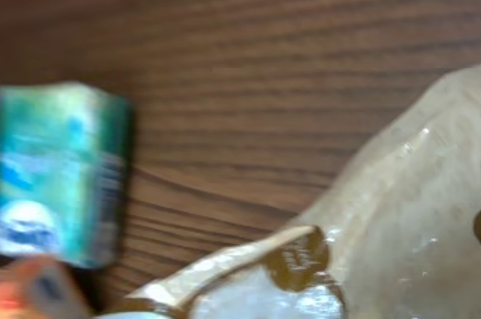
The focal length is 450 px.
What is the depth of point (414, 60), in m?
0.16
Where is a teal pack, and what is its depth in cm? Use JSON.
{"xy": [61, 122], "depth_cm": 18.6}
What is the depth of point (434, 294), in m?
0.12
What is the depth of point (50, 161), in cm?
18.5
